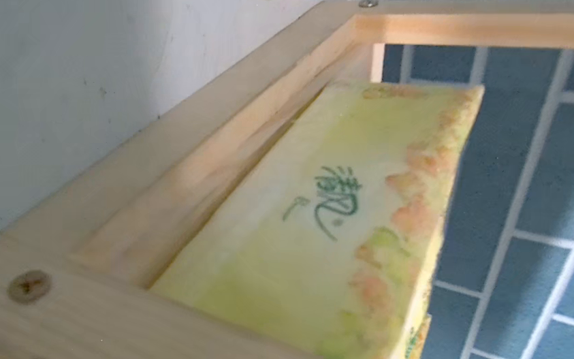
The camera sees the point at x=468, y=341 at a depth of 412 millimeters.
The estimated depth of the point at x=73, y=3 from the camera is 90 millimeters.
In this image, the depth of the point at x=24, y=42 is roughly 81 millimeters.
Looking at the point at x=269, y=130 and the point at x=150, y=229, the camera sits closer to the point at x=150, y=229.
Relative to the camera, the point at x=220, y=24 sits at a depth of 139 millimeters.
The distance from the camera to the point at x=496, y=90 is 309 millimeters.
